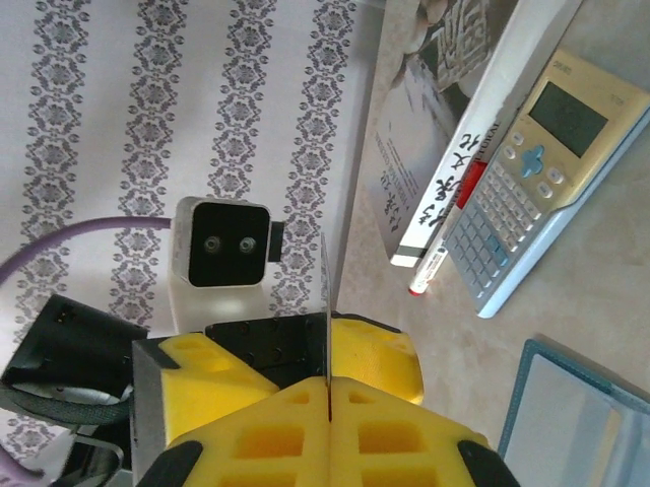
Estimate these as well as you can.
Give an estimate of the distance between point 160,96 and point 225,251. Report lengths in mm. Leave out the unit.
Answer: 537
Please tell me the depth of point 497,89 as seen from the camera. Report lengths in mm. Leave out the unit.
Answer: 276
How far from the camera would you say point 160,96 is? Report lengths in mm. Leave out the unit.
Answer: 629
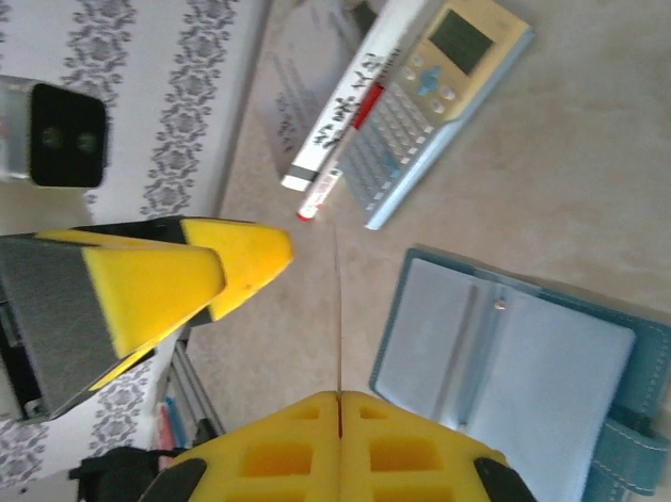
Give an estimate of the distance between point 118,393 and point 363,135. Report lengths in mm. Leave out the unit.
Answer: 635
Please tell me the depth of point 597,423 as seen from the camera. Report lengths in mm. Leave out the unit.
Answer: 168
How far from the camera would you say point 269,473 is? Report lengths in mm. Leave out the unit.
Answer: 70
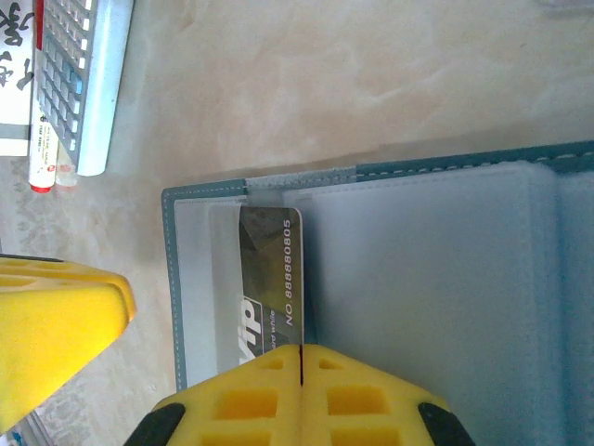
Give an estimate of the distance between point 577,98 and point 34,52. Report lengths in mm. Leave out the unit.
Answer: 289
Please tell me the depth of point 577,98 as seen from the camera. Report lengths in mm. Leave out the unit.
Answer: 62
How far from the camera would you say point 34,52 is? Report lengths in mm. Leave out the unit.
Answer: 231
